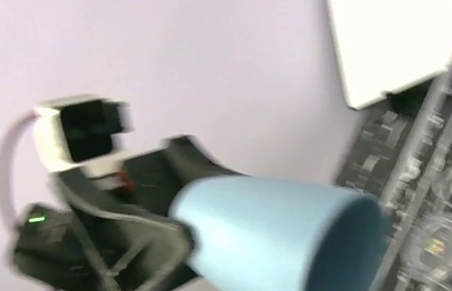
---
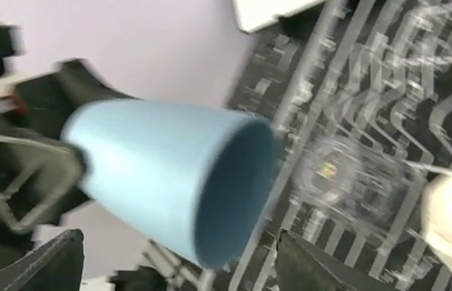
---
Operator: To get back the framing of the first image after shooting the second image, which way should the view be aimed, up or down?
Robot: Up
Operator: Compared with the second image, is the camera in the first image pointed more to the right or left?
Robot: Left
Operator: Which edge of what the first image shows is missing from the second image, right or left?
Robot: Left
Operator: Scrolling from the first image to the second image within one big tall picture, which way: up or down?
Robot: Down
